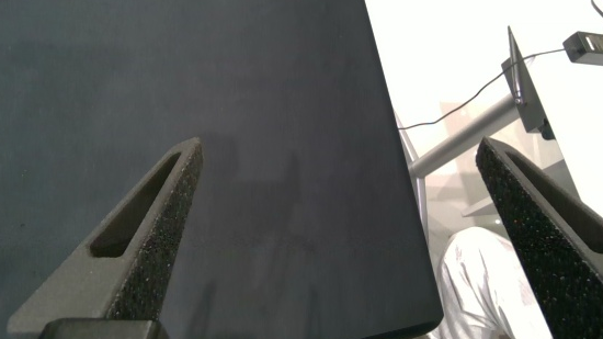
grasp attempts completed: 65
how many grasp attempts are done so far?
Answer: 65 grasp attempts have been completed.
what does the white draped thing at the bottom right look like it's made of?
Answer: Fabric
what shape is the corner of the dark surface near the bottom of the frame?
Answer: Rounded
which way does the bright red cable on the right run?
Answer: The cable on the right is dark, not bright red, and it runs up and to the right.
camera to the spot at (300,158) distance pls
Measure in mm. Tell me briefly.
Answer: Close to 415 millimetres.
